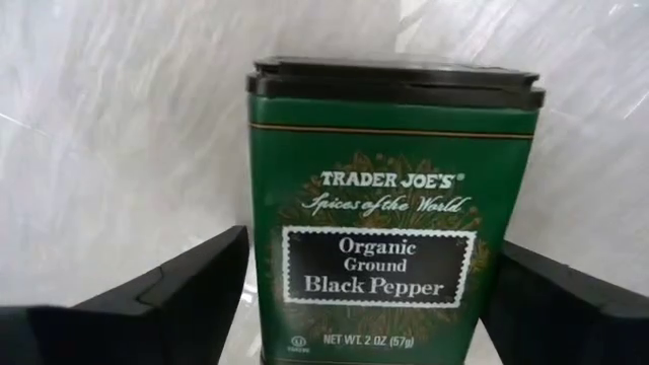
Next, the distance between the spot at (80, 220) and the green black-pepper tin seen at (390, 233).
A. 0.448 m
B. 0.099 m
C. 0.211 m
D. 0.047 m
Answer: B. 0.099 m
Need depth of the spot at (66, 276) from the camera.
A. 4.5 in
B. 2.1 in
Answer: A. 4.5 in
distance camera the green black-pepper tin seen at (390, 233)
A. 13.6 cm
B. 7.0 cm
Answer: B. 7.0 cm
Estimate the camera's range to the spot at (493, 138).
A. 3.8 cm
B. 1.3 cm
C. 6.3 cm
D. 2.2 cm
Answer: C. 6.3 cm
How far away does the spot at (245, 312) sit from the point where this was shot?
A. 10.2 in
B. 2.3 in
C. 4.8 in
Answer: C. 4.8 in
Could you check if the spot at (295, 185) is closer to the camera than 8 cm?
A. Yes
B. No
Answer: A. Yes
